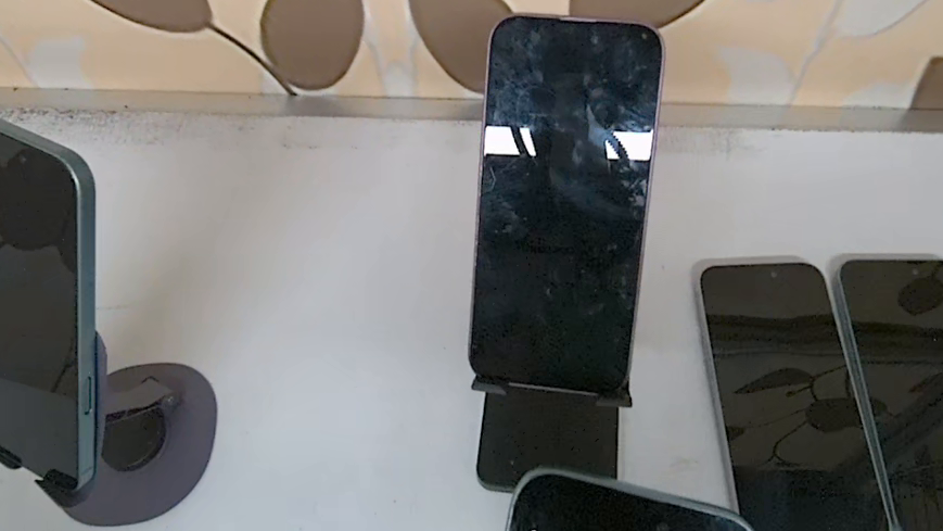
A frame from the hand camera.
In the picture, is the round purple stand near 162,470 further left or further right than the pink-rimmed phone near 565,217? left
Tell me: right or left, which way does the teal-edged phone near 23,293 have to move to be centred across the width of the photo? right
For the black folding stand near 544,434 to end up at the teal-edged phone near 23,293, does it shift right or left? left
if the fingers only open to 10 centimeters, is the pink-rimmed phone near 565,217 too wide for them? no
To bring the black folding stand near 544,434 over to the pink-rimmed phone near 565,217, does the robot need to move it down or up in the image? up
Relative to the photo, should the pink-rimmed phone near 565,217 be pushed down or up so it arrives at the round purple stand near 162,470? down
